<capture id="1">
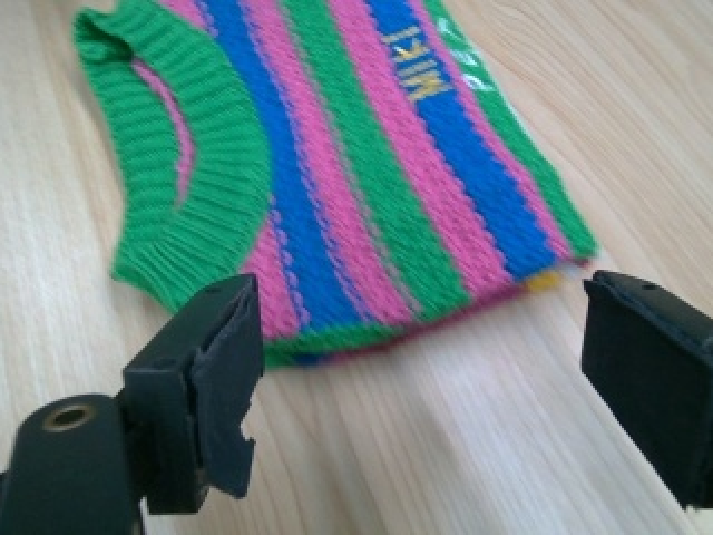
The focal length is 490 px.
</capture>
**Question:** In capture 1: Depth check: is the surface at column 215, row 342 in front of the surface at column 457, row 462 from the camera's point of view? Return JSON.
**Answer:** {"estimate": true}

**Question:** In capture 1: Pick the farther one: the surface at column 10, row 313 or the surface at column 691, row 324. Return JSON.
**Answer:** {"estimate": "surface at column 10, row 313"}

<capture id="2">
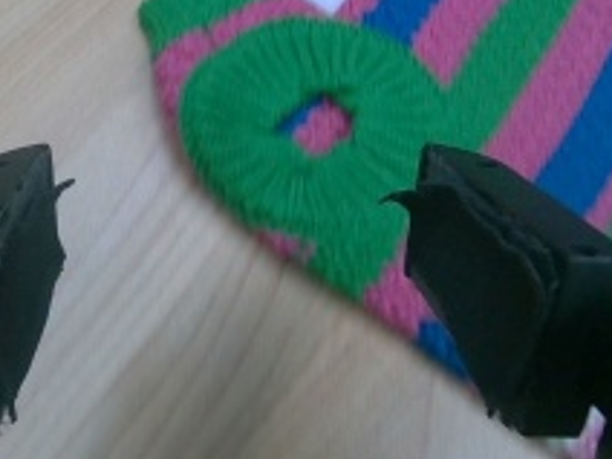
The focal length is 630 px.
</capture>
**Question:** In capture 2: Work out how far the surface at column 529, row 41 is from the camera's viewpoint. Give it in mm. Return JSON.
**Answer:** {"estimate_mm": 177}

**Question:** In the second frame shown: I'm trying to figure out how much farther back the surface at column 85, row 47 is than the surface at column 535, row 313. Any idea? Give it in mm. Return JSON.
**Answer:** {"estimate_mm": 85}

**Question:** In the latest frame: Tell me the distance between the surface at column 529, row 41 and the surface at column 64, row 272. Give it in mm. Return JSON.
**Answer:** {"estimate_mm": 135}

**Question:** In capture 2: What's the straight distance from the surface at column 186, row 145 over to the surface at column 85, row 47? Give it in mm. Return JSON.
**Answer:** {"estimate_mm": 46}

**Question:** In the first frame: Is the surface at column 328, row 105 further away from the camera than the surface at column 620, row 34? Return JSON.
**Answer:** {"estimate": false}

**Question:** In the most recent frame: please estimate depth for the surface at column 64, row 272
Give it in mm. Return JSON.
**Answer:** {"estimate_mm": 137}

